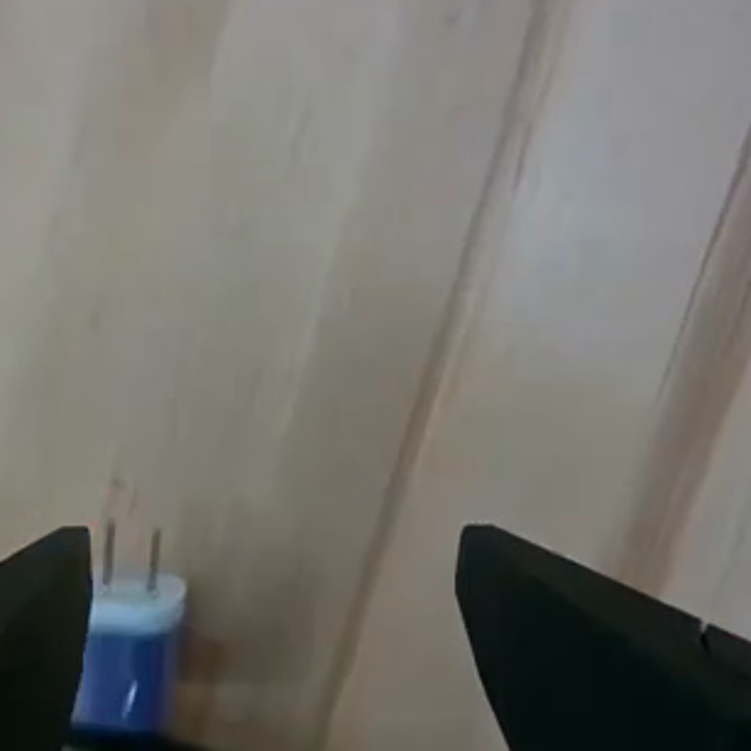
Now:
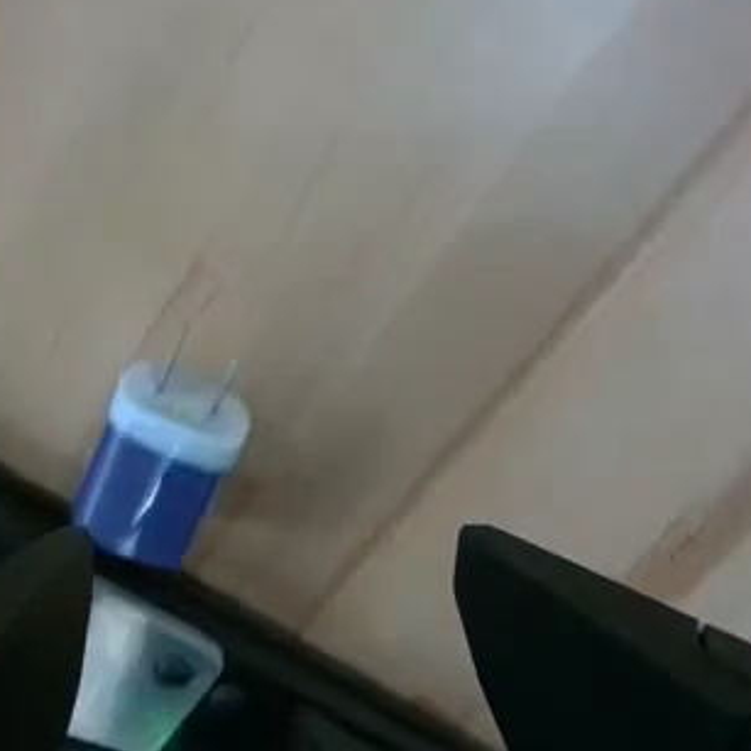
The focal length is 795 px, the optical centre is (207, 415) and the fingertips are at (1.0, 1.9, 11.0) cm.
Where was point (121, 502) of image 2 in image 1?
[96, 683]
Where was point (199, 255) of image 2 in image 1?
[115, 474]
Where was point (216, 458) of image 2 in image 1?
[159, 621]
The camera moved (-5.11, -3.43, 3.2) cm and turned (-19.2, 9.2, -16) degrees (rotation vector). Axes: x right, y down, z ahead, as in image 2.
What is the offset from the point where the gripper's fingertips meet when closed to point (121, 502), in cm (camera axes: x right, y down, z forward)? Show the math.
Same point in image 1: (96, 683)
Lens distortion: small
With the camera's turn undone = (96, 683) rotated by (19.2, -9.2, 16) degrees = (-63, 357)
Parallax in x = -63 - 121 = -184 px
Pixels from centre = -63 - 207 = -270 px
Depth = (focal length * move right - pixels from centre * move ahead) / parallax = (795 * (-5.11) - (-270) * 3.2) / (-184) = (-4062.45 - (-864)) / (-184) = -3198.45 / (-184) = 17.4 cm
Right of the camera = (x - centre x) * depth / focal length = (121 - 207) * 17.4 / 795 = -1.9 cm
Down from the camera = (y - centre y) * depth / focal length = (502 - 415) * 17.4 / 795 = 1.9 cm
Offset = (right, down, depth) - fingertips = (-1.9, 1.9, 17.4) - (1.0, 1.9, 11.0) = (-2.9, 0.0, 6.4) cm
Between the fingers? no
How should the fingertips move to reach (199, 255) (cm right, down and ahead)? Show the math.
Same point in image 1: (115, 474)
Lens distortion: small
With the camera's turn undone = (115, 474) rotated by (19.2, -9.2, 16) degrees = (2, 154)
Parallax in x = 2 - 199 = -197 px
Pixels from centre = 2 - 207 = -205 px
Depth = (focal length * move right - pixels from centre * move ahead) / parallax = (795 * (-5.11) - (-205) * 3.2) / (-197) = (-4062.45 - (-656)) / (-197) = -3406.45 / (-197) = 17.3 cm
Right of the camera = (x - centre x) * depth / focal length = (199 - 207) * 17.3 / 795 = -0.2 cm
Down from the camera = (y - centre y) * depth / focal length = (255 - 415) * 17.3 / 795 = -3.5 cm
Offset = (right, down, depth) - fingertips = (-0.2, -3.5, 17.3) - (1.0, 1.9, 11.0) = (-1.2, -5.4, 6.3) cm
Between the fingers? no
